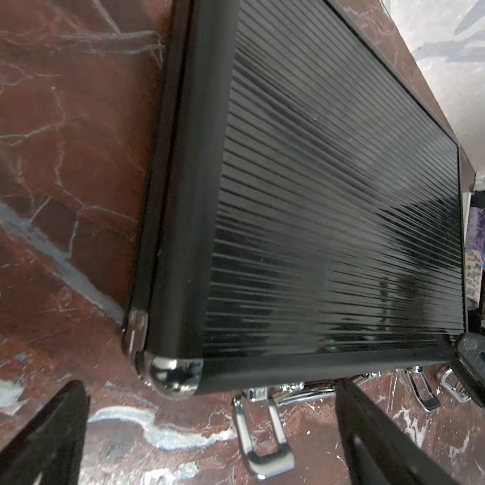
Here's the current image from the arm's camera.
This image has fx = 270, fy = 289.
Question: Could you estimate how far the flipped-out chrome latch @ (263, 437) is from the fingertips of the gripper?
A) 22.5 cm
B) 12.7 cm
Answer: B

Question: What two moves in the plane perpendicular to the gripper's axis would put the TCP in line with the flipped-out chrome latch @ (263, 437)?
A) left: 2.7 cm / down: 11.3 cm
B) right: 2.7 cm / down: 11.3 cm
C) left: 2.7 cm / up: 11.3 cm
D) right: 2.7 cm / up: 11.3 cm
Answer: B

